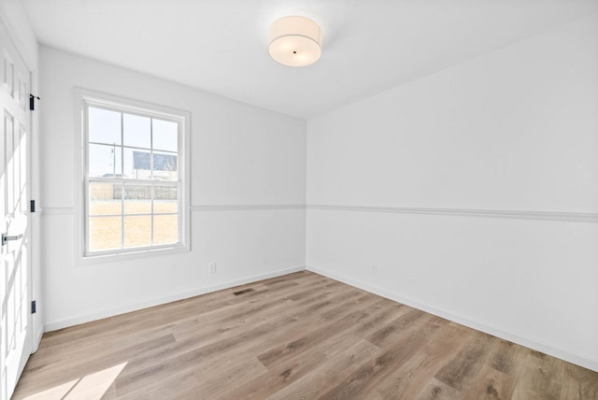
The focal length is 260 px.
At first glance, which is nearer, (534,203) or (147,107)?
(534,203)

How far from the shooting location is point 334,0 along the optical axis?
5.65 feet

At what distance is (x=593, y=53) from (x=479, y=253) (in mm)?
1712

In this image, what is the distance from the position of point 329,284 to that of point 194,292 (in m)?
1.75

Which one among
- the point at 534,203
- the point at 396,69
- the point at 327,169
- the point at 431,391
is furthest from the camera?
the point at 327,169

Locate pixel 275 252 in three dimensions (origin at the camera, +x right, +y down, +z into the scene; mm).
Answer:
(-365, 810, 3926)

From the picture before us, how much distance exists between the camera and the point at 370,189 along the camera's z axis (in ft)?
11.0

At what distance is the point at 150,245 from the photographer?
113 inches

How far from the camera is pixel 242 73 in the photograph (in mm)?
2730

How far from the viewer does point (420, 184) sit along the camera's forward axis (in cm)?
285

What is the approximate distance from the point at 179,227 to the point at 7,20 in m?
2.14

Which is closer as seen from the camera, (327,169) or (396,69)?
(396,69)

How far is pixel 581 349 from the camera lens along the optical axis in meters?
1.89

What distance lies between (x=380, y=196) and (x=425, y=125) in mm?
957

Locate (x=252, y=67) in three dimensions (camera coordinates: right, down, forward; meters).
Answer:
(-0.47, -1.35, 2.62)

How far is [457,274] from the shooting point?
100 inches

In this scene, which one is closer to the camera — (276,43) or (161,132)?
(276,43)

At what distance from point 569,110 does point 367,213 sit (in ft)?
6.67

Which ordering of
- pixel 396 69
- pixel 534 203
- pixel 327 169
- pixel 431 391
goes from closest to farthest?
pixel 431 391 → pixel 534 203 → pixel 396 69 → pixel 327 169

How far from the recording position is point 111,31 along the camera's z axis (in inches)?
81.0

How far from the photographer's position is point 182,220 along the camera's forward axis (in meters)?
3.07

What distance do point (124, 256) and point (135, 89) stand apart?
175 centimetres

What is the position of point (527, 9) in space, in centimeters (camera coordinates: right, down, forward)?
(162, -135, 182)
